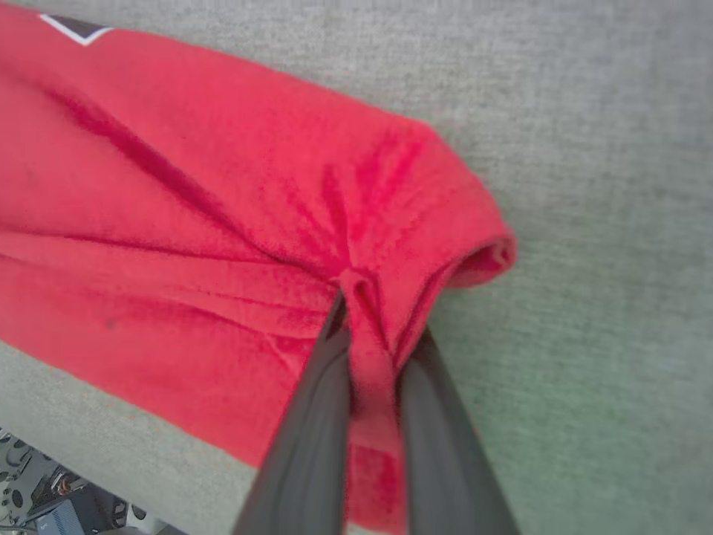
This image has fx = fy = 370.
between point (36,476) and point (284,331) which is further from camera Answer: point (36,476)
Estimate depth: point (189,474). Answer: 14.1 cm
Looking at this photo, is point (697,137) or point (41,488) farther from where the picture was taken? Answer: point (41,488)
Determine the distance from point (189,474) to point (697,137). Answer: 19.1 cm
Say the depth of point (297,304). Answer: 10.6 cm
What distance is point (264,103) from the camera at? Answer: 10.5 cm
